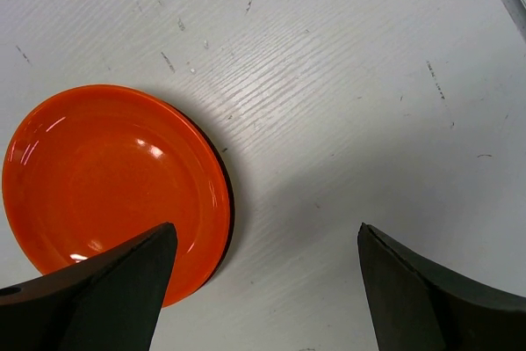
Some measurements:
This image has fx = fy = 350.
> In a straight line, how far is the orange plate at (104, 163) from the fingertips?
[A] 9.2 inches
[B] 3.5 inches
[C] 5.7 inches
[C]
